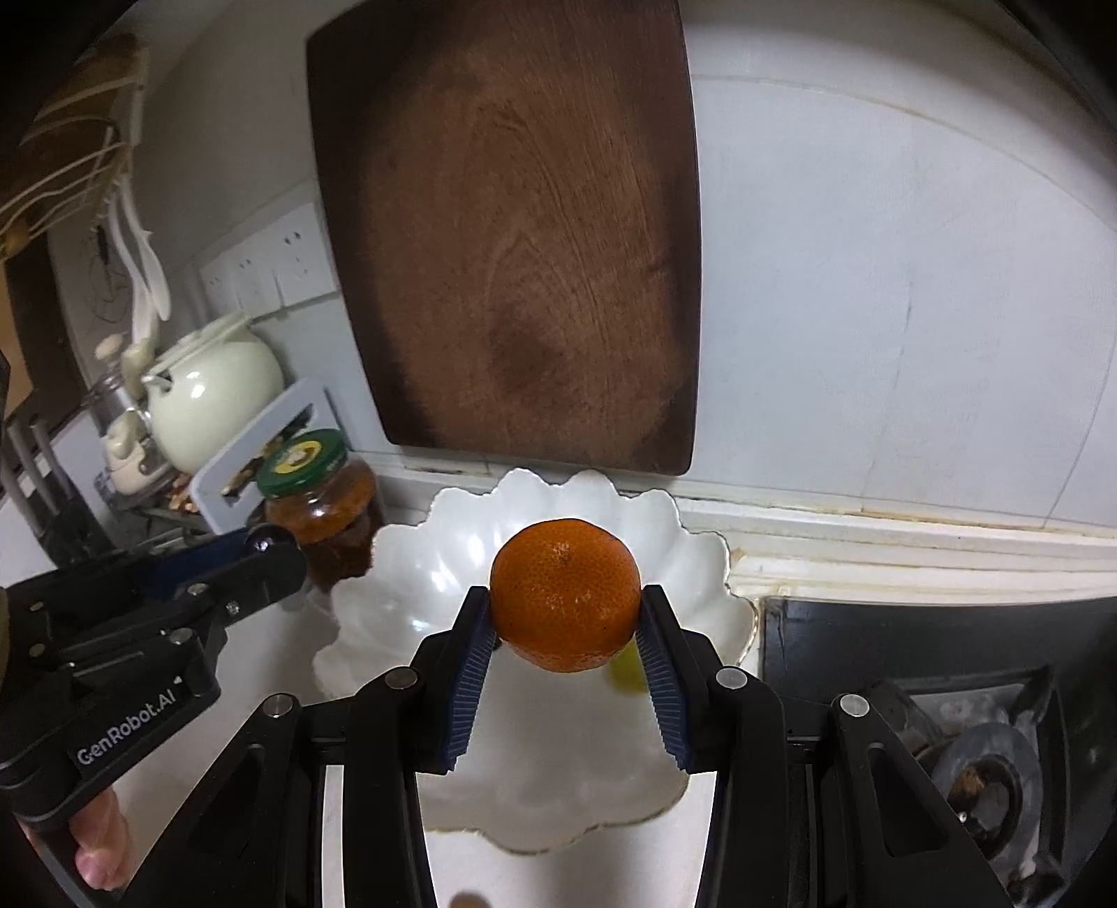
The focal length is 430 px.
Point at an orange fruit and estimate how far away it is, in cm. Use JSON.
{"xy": [564, 581], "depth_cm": 10.4}
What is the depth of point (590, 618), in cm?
10.1
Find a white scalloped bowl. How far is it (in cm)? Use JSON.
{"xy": [564, 755], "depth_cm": 22.9}
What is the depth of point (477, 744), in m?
0.24
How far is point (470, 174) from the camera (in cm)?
20.8
